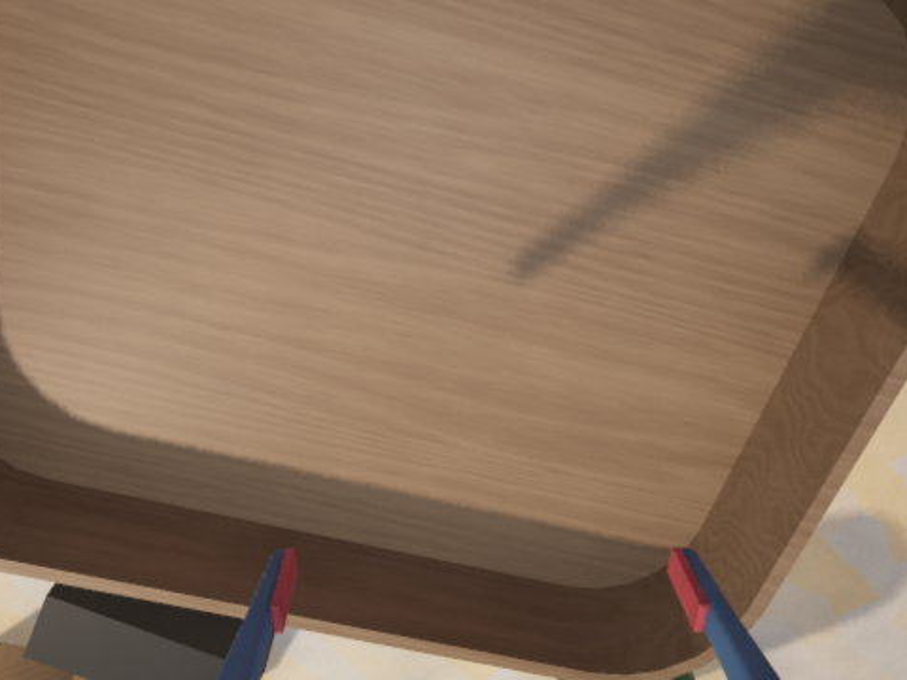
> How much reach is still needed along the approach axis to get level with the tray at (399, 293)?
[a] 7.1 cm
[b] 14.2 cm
[a]
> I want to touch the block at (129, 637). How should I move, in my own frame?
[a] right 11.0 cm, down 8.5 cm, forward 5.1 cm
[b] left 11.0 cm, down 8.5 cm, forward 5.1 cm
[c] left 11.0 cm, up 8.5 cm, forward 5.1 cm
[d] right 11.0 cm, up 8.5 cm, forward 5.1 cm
[b]
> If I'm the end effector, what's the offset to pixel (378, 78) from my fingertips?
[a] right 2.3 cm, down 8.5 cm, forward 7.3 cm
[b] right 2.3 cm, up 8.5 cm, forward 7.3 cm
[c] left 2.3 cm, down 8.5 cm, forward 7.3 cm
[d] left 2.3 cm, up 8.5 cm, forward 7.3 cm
[d]
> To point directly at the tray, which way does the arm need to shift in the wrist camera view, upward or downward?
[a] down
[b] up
[b]
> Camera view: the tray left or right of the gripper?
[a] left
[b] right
[a]
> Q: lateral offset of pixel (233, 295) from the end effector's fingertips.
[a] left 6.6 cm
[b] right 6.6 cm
[a]
